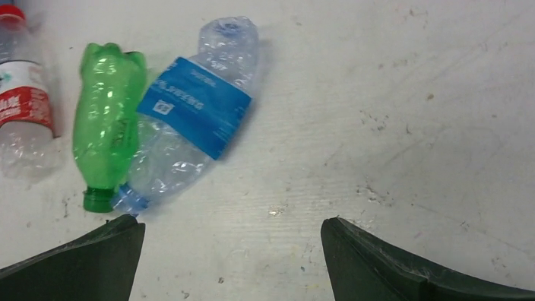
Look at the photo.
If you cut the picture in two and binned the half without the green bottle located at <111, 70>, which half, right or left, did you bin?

Right

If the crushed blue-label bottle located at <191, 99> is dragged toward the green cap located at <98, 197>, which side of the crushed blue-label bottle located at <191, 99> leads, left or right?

Left

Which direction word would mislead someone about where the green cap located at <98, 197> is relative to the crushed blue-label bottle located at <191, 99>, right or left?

Right

